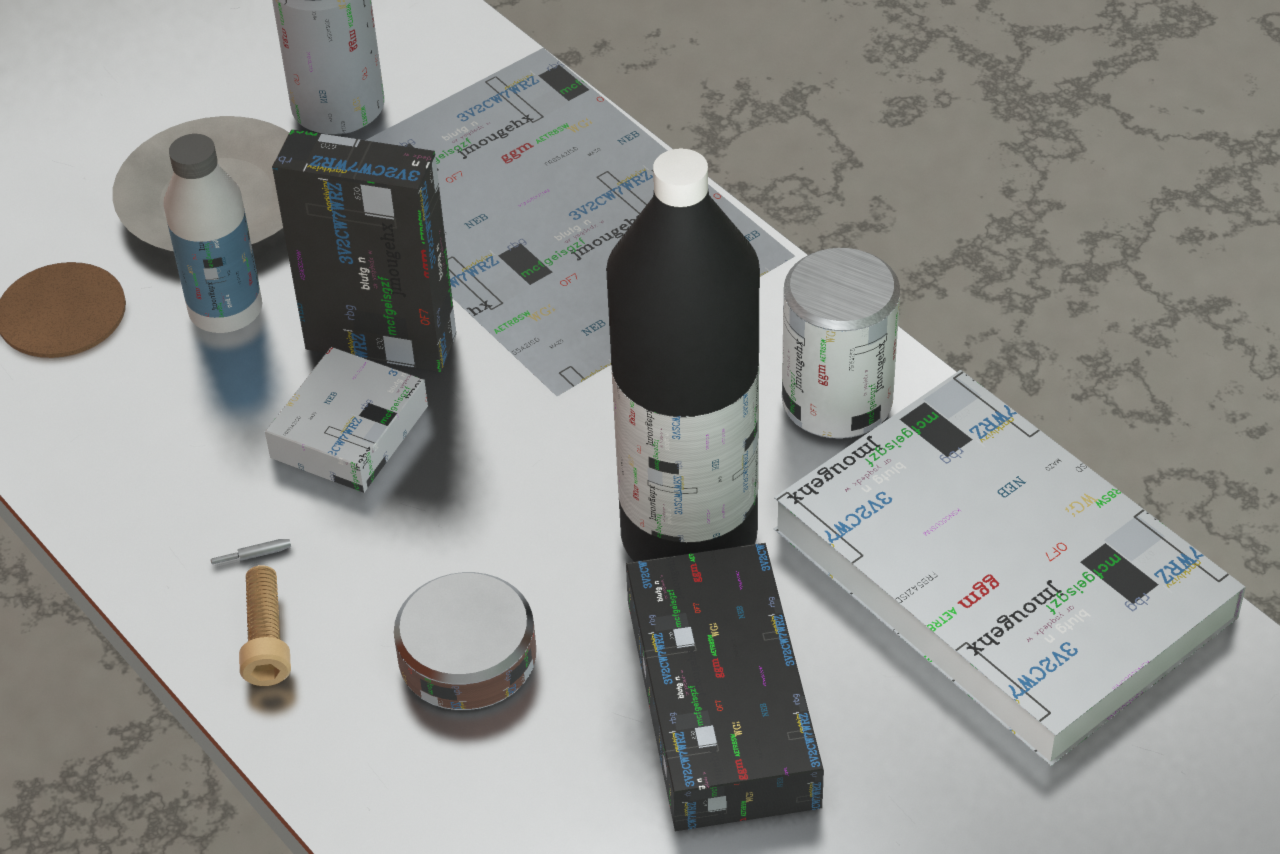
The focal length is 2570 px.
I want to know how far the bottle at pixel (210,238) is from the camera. Approximately 1.71 m.
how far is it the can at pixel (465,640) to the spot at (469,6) 0.65 m
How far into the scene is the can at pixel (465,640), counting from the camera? That's 1.54 m.
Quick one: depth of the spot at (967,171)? That's 3.23 m.
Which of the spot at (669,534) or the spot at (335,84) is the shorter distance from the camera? I'd say the spot at (669,534).
